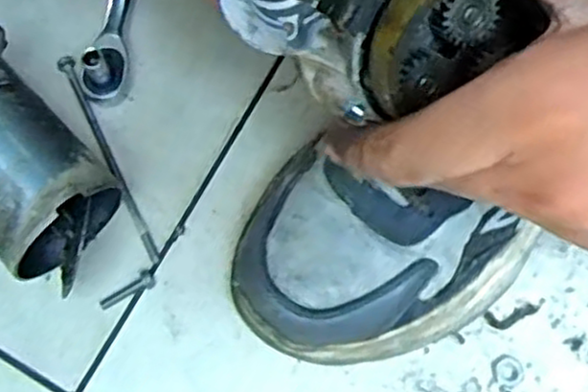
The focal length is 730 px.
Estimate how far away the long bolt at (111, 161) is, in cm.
38.8
